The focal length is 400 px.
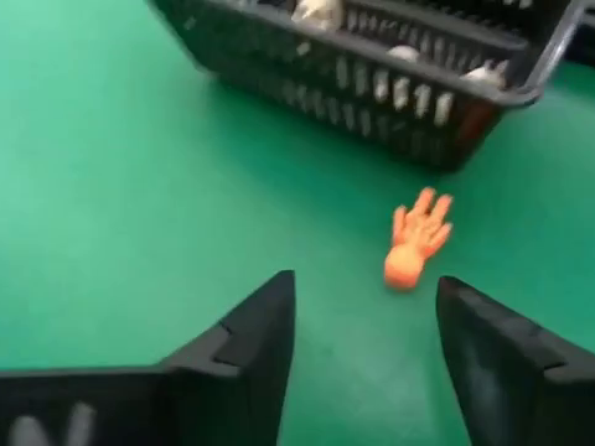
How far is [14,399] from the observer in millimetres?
37

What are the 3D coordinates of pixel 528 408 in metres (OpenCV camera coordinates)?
(0.037, 0.029, 0.061)

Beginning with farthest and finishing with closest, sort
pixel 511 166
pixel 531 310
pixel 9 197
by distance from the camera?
pixel 9 197 → pixel 511 166 → pixel 531 310

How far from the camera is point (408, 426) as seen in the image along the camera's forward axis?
4.41 inches

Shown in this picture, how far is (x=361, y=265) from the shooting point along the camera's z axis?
0.464ft

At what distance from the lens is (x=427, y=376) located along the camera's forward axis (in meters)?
0.118

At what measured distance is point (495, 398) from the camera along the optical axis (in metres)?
0.071

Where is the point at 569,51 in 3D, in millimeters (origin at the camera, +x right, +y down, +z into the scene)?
(121, -77, 170)

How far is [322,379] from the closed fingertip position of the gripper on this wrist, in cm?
3.5

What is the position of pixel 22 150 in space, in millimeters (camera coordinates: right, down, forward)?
(-136, -36, 210)

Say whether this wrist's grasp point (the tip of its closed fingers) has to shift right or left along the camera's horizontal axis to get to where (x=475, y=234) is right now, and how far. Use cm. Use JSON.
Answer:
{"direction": "right", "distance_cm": 4.4}

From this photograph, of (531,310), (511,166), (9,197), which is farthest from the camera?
(9,197)

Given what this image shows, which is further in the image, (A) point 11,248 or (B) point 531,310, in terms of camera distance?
(A) point 11,248

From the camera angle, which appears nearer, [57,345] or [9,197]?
[57,345]

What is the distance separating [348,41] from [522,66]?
0.290 ft

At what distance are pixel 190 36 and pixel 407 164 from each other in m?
0.102

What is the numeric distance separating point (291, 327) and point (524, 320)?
0.163 ft

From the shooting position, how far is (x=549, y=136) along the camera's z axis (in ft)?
0.503

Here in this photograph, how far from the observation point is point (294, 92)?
16.0cm

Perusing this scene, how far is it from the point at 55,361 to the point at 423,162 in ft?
0.496

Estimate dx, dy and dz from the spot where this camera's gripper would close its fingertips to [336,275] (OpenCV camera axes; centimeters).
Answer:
(-0.5, 0.0, 3.3)

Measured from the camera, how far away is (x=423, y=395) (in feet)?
0.378

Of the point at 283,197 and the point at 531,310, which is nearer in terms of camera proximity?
the point at 531,310

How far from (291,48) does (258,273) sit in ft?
0.258

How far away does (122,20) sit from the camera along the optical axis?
0.849 feet

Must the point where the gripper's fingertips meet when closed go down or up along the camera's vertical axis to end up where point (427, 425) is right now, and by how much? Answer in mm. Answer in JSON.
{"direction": "down", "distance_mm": 38}

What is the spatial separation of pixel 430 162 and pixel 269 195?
6.5 centimetres
